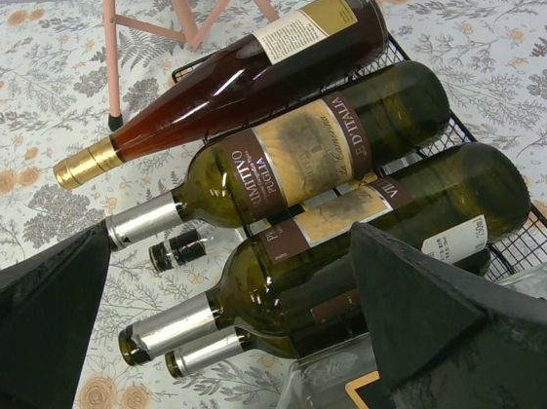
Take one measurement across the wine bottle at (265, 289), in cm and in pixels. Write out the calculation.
Actual size ≈ 29.1 cm
Edge pixels: (123, 356), (517, 172)
Size in the image = √((517 − 123)² + (356 − 172)²) = 435 px
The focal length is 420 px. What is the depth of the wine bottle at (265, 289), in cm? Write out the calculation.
Distance = focal length × actual size ÷ size in the image = 420 × 29.1 ÷ 435 = 28.1 cm
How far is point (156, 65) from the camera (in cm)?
63.3
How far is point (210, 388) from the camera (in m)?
0.411
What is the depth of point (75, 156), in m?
0.390
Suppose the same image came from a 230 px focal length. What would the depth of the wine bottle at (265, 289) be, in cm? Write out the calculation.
Distance = focal length × actual size ÷ size in the image = 230 × 29.1 ÷ 435 = 15.4 cm
